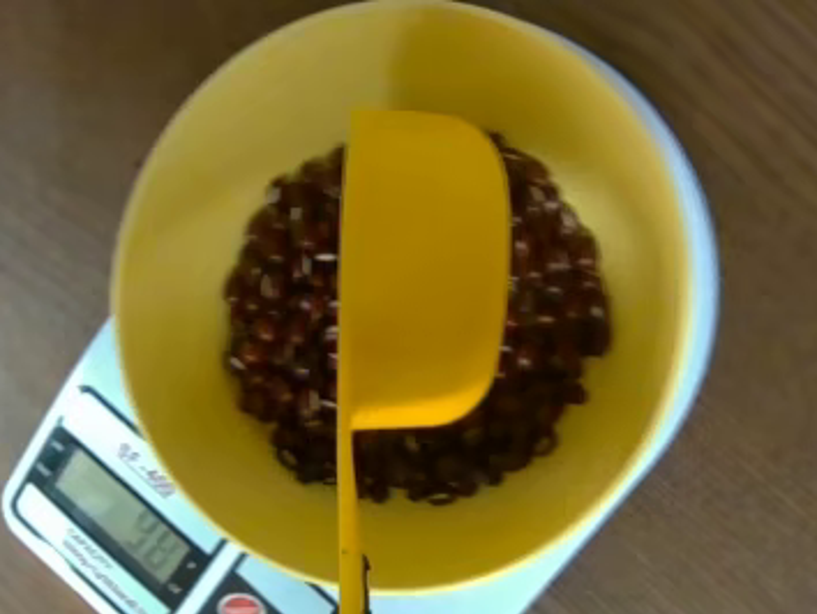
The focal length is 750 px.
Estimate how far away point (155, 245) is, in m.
0.172
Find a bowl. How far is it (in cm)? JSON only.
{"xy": [453, 58], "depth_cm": 15.6}
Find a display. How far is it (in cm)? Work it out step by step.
Location: (105, 499)
Edge pixels: (65, 465), (176, 566)
Size in the image = sqrt((176 - 65)^2 + (566 - 465)^2) = 150 px
Actual size ≈ 5.0 cm
Distance = focal length * actual size / size in the image = 750 * 5.0 / 150 = 25.0 cm
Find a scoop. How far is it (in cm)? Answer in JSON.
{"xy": [428, 218], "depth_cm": 14.1}
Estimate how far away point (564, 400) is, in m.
0.180
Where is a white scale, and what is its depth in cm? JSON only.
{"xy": [211, 612], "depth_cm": 23.5}
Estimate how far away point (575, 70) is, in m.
0.141
